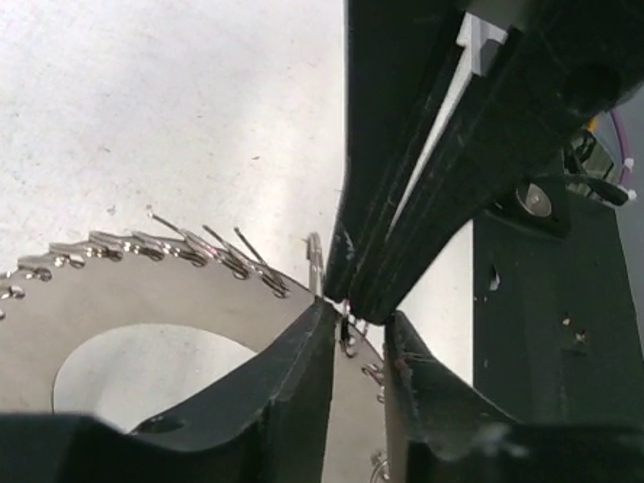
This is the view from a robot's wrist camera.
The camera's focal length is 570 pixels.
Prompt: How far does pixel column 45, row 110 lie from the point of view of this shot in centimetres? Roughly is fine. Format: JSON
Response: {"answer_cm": 31}

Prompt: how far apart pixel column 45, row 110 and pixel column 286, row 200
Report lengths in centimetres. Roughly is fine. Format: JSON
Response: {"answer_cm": 13}

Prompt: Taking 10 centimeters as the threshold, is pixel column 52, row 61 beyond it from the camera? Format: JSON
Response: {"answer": true}

